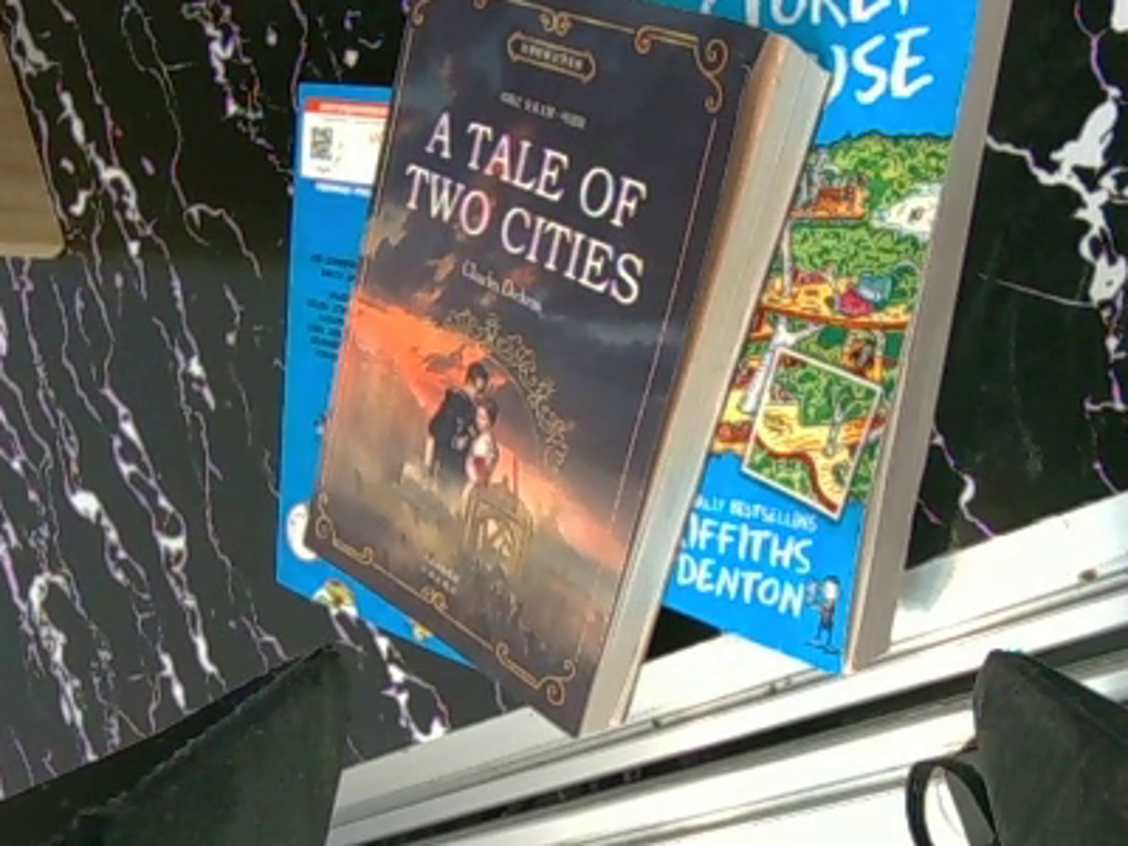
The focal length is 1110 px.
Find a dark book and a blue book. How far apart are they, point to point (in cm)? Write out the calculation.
Dark book: at (593, 150), depth: about 30.9 cm
Blue book: at (793, 540), depth: about 31.5 cm
Difference in the image plane: about 12.3 cm
Depth difference = 31.5 - 30.9 = 0.6 cm
Total distance = sqrt(difference in the image plane^2 + depth difference^2) = sqrt(12.3^2 + 0.6^2) = 12.3 cm
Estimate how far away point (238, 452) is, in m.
0.497
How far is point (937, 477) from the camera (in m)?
0.318
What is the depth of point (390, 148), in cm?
36.4
